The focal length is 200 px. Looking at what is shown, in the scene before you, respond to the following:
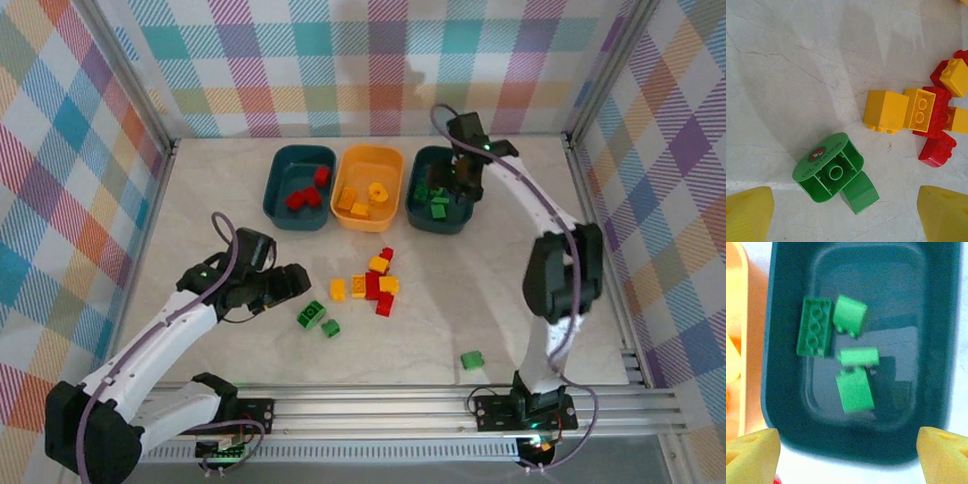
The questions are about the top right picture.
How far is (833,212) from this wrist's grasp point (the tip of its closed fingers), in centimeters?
15.1

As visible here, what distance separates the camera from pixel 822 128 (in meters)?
0.20

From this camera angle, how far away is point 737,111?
168 millimetres

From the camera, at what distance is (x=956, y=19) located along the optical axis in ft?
0.88

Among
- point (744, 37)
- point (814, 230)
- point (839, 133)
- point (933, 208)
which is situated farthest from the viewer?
point (814, 230)

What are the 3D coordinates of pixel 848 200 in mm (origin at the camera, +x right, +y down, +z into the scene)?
(2, 82, 203)

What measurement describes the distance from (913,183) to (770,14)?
0.26 m

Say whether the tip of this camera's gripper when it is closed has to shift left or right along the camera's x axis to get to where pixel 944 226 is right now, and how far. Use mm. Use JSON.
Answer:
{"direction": "right", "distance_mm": 36}

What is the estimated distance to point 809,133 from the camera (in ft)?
0.66

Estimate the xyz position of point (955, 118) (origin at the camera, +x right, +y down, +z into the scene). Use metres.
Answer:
(0.137, -0.003, 0.250)

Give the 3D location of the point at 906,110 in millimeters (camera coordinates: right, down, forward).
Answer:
(70, -13, 233)

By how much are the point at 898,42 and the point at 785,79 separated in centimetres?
13.9

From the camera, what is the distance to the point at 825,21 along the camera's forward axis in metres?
0.19

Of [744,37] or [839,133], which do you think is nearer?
[744,37]

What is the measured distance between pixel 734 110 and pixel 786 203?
0.342 ft

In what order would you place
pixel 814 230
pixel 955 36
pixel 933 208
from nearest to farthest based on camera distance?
pixel 933 208 → pixel 814 230 → pixel 955 36

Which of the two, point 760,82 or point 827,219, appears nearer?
point 760,82

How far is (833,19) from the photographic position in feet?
0.64

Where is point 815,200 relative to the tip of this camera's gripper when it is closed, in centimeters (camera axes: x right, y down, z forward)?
(-2.7, 3.7, 8.6)

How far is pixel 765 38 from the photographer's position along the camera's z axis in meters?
0.17

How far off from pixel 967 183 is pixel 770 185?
1.042ft

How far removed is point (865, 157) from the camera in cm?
23.5

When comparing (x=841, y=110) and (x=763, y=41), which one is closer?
(x=763, y=41)

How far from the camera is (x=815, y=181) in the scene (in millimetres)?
185

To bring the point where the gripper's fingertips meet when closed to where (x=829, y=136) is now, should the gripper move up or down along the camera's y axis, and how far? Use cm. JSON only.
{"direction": "up", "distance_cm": 1.9}

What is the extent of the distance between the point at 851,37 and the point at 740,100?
0.409 ft

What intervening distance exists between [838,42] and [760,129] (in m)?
0.11
